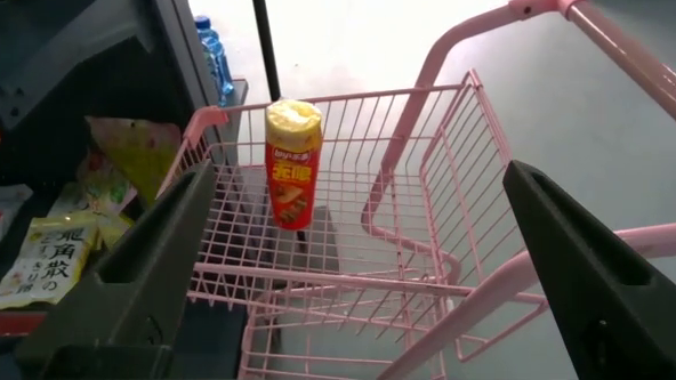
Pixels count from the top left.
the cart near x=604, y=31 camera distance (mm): 393
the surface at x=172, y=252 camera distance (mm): 89
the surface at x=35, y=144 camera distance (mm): 640
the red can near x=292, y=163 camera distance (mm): 465
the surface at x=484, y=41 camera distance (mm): 2065
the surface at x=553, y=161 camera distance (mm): 1504
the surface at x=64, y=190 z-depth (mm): 688
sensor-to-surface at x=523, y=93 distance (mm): 1778
